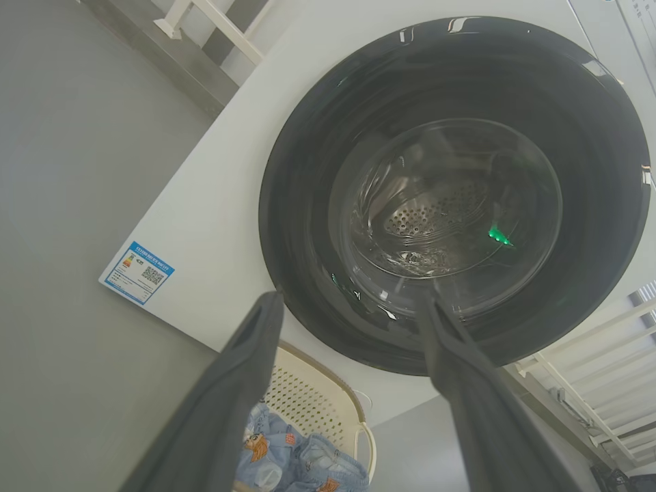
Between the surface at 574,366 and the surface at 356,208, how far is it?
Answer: 175.2 cm
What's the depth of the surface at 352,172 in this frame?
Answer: 41.1 cm
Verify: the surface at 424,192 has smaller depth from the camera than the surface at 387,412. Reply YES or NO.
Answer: YES
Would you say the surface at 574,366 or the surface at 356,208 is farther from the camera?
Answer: the surface at 574,366
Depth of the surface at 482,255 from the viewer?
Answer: 49.2 cm
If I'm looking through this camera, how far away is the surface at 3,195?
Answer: 53.6 cm
